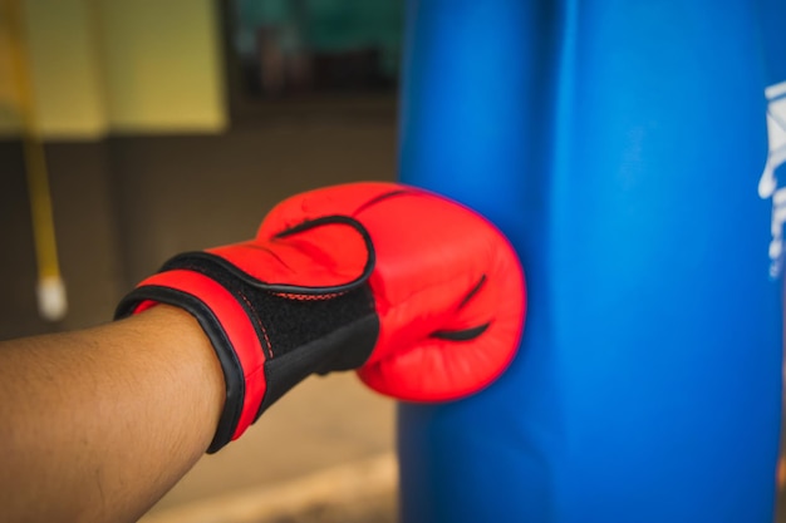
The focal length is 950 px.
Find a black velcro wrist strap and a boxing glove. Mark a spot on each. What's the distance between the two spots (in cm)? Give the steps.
Black velcro wrist strap: at (275, 327), depth ≈ 54.4 cm
Boxing glove: at (353, 299), depth ≈ 59.8 cm
Difference in the image plane ≈ 4.5 cm
Depth difference = 59.8 - 54.4 = 5.4 cm
Total distance = √(difference in the image plane² + depth difference²) = √(4.5² + 5.4²) = 7.0 cm
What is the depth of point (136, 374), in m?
0.49
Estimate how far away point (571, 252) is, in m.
0.67
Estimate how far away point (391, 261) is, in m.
0.61
